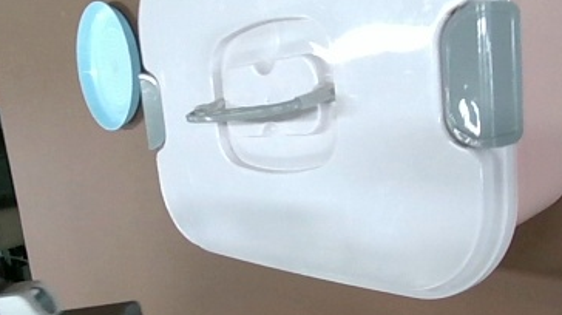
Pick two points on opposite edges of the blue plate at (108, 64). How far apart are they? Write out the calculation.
Real size ≈ 18.1 cm
Edge pixels: (103, 2), (114, 129)
Size in pixels = √((114 - 103)² + (129 - 2)²) = 127 px
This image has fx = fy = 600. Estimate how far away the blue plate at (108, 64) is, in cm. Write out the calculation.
Depth = focal length × real size / size in pixels = 600 × 18.1 / 127 = 85.5 cm
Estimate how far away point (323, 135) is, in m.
0.366
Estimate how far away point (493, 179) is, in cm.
28.5
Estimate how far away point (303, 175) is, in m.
0.385
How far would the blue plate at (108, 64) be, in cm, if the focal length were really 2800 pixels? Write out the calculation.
Depth = focal length × real size / size in pixels = 2800 × 18.1 / 127 = 399.1 cm
